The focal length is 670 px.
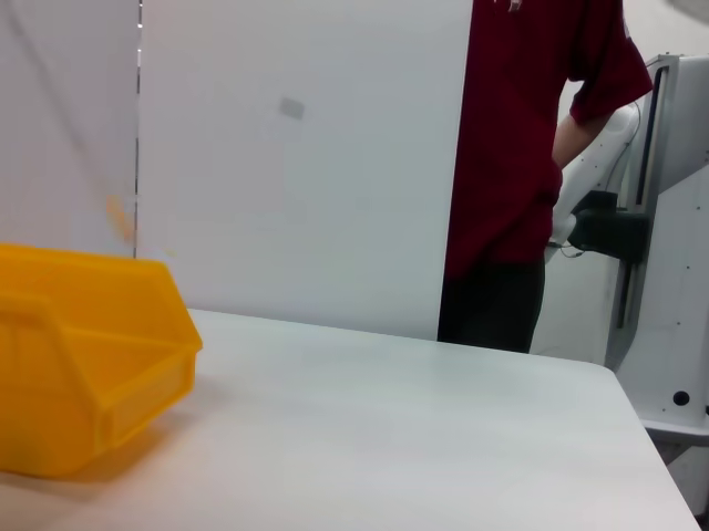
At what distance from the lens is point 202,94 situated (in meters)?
0.837

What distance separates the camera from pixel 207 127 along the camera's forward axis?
0.843 metres

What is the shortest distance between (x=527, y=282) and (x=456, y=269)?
0.112 meters

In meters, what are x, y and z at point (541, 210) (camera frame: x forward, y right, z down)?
(1.026, 0.293, -0.087)

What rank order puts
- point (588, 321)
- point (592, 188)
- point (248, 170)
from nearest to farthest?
point (248, 170) < point (592, 188) < point (588, 321)

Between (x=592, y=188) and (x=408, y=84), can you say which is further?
(x=592, y=188)

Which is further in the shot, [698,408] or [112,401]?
[698,408]

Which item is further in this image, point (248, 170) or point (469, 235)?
point (469, 235)

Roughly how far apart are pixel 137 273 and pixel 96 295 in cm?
4.0

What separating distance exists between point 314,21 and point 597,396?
520 millimetres

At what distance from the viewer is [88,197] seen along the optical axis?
2.582 feet

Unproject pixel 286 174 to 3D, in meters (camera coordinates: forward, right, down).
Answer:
(0.835, -0.076, -0.116)

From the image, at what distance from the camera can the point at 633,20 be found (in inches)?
90.79

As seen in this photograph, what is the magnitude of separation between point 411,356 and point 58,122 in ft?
1.479

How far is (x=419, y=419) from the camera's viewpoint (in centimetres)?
56.4

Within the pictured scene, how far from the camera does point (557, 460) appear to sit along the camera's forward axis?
50.9 centimetres

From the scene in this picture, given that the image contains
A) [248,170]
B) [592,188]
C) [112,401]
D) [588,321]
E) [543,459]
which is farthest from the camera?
[588,321]

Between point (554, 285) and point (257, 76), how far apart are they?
1807mm

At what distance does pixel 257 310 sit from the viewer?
868mm

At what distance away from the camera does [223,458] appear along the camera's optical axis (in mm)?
470

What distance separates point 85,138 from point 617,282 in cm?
165.4

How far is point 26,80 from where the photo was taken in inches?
26.05

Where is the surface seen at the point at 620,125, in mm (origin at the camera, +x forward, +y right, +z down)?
(1794, 720, -376)
